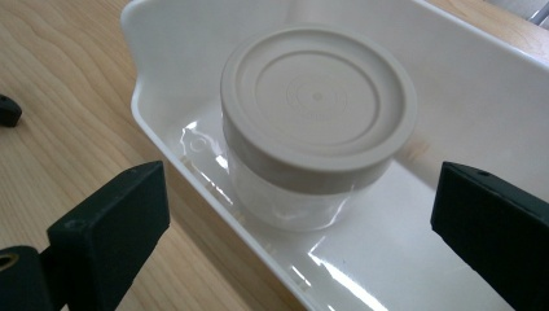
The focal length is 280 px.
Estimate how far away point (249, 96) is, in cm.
11.7
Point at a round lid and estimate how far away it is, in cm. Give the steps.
Position in the image: (319, 95)
Edge pixels: (222, 91), (415, 108)
Apparent size = √((415 - 222)² + (108 - 91)²) = 194 px
Real size ≈ 7.9 cm
Distance from the camera = focal length × real size / apparent size = 280 × 7.9 / 194 = 11.4 cm
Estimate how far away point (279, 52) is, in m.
0.131
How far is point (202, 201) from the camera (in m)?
0.180
